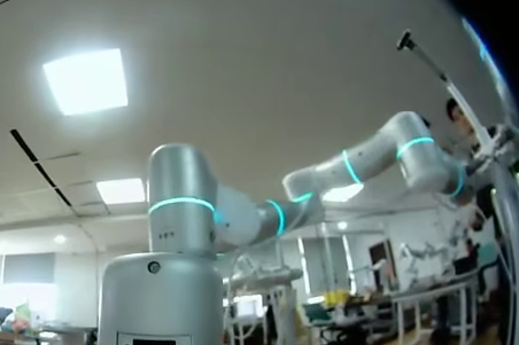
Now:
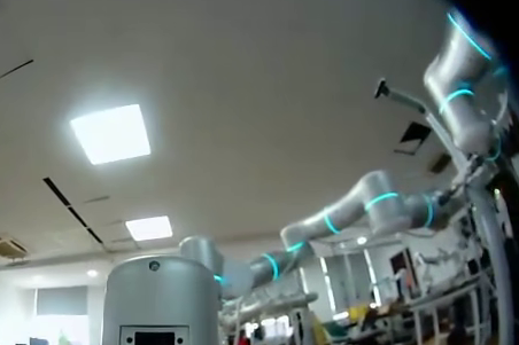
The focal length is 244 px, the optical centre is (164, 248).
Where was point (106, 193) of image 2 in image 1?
[76, 148]
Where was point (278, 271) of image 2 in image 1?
[284, 223]
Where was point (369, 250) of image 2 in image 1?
[348, 237]
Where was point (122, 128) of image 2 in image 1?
[99, 76]
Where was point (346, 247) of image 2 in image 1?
[327, 229]
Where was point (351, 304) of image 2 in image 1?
[330, 288]
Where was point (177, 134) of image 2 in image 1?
[159, 86]
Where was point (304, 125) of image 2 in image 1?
[300, 93]
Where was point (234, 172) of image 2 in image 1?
[218, 135]
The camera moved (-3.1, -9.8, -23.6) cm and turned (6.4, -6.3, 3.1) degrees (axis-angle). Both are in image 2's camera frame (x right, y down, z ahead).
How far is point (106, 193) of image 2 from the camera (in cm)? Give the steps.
Same point in image 1: (76, 148)
Lens distortion: too large to triangulate
Depth by eye: about 272.6 cm
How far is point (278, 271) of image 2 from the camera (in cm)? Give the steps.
Same point in image 1: (284, 223)
Lens distortion: too large to triangulate
Depth by eye: about 73.6 cm
